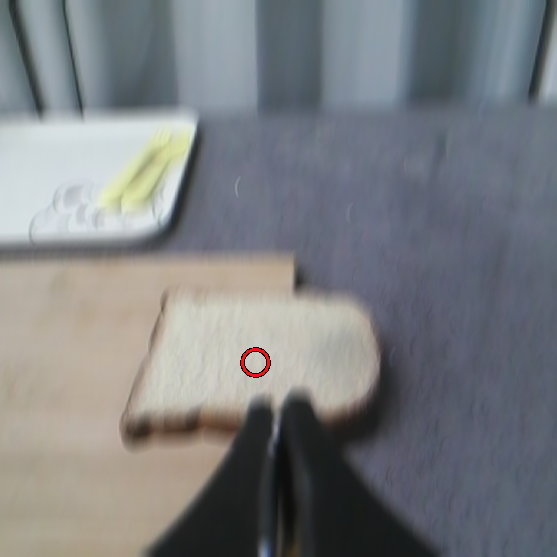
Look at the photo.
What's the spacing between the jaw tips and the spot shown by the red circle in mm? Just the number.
231

